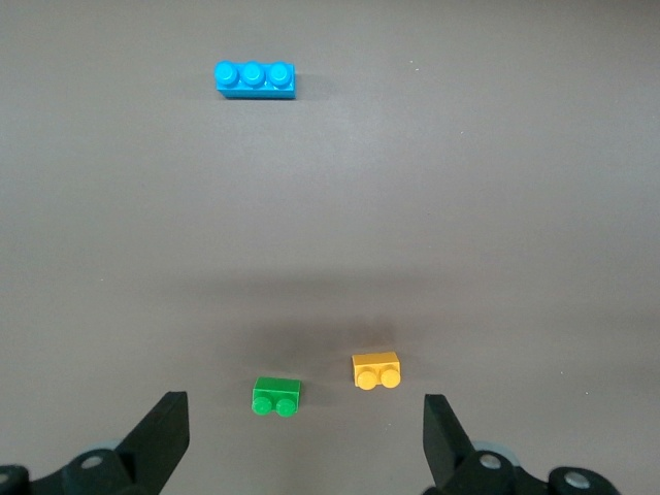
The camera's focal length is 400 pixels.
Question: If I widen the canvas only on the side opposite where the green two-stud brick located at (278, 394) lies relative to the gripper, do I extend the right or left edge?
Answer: right

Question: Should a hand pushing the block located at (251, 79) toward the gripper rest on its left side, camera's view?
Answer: yes

